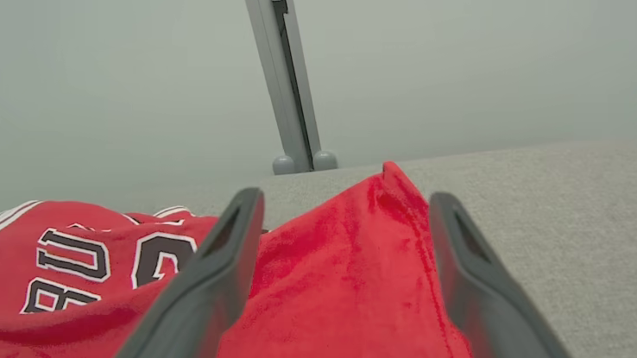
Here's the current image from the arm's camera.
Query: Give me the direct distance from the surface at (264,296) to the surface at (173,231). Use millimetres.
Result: Approx. 82 millimeters
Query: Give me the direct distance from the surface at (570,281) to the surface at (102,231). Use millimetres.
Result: Approx. 289 millimeters
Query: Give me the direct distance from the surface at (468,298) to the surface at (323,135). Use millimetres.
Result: Approx. 628 millimeters
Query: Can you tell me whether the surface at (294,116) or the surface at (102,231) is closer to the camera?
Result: The surface at (102,231)
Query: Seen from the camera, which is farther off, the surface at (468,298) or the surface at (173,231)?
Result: The surface at (173,231)
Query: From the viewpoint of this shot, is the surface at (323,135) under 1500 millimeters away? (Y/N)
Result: Y
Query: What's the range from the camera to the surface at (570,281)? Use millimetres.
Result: Approx. 233 millimeters
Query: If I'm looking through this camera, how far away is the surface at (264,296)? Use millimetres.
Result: Approx. 225 millimeters
